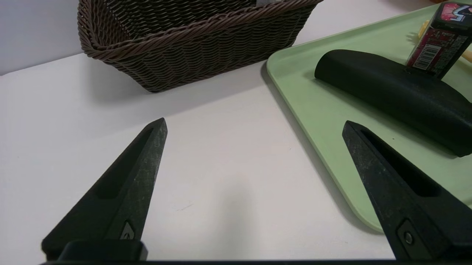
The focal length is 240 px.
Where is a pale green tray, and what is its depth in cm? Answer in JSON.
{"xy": [323, 107], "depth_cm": 29.5}
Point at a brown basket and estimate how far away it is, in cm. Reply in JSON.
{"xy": [174, 41], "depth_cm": 25.1}
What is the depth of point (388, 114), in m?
0.279
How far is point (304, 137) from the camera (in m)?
0.276
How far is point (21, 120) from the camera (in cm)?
34.0
